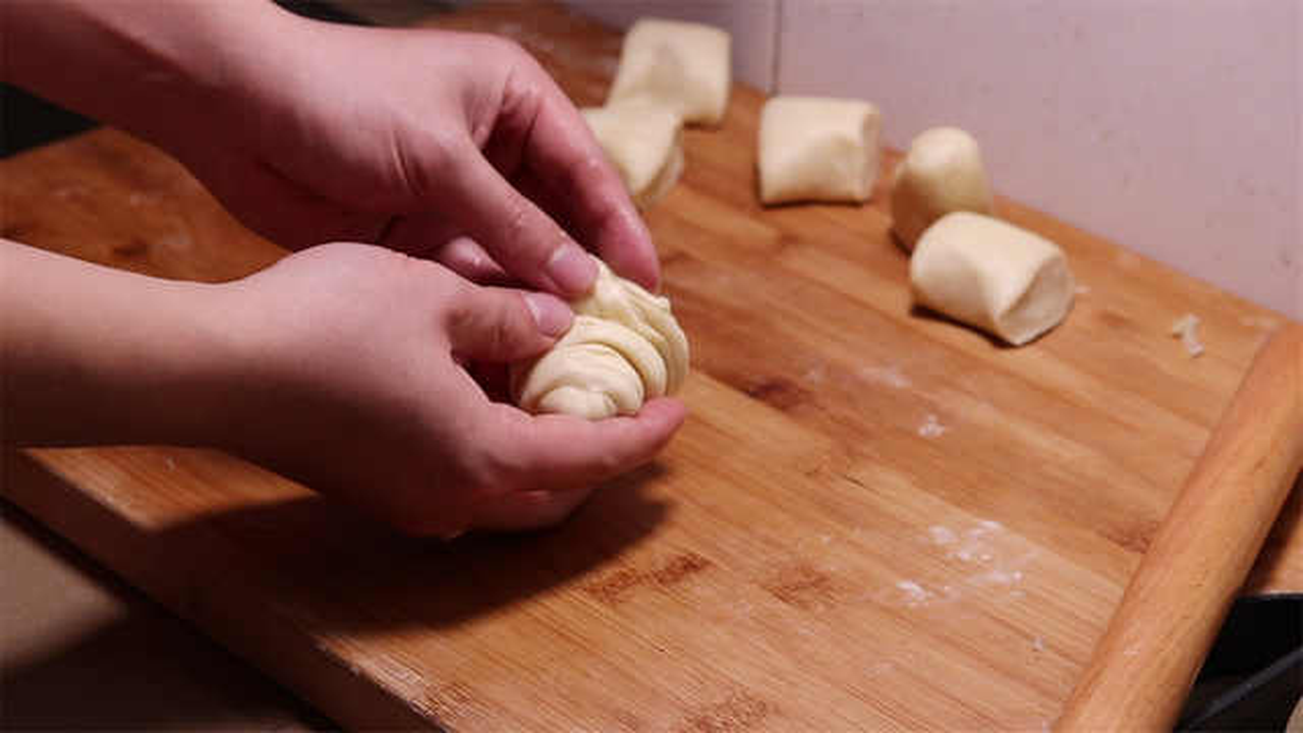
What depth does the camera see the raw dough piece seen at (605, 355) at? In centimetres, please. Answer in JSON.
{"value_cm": 66.4}
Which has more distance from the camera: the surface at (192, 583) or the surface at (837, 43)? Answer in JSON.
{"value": "surface at (837, 43)"}
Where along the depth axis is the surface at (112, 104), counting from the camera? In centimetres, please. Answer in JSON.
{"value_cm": 71.3}
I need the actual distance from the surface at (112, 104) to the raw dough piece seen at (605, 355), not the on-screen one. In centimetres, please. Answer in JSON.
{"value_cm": 21.0}
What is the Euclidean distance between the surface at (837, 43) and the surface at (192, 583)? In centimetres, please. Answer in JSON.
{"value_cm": 41.2}
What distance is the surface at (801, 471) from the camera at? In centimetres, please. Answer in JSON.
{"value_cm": 70.4}
